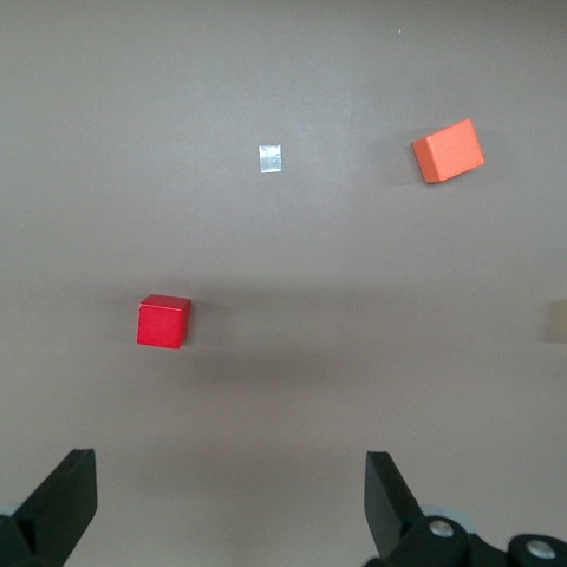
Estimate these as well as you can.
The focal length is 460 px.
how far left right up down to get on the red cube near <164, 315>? Left by 9.7 cm, then up by 0.2 cm.
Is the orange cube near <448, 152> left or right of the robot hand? Right.
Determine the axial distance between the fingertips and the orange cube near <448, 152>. 32.8 cm.
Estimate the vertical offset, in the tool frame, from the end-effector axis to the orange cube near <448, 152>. Up by 17.6 cm.
